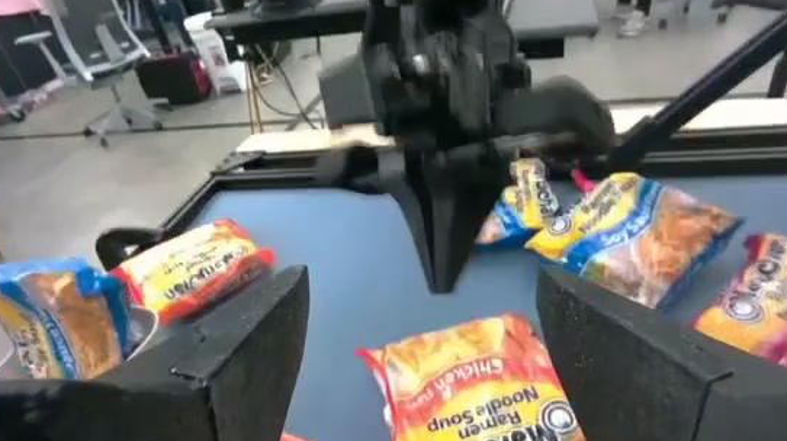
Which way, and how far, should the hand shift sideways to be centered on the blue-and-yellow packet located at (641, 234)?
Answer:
Just about 187 millimetres right.
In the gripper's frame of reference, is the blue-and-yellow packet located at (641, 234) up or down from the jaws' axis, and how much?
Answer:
It's 89 millimetres down in the gripper's frame.
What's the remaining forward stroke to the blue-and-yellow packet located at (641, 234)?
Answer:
Close to 231 millimetres.
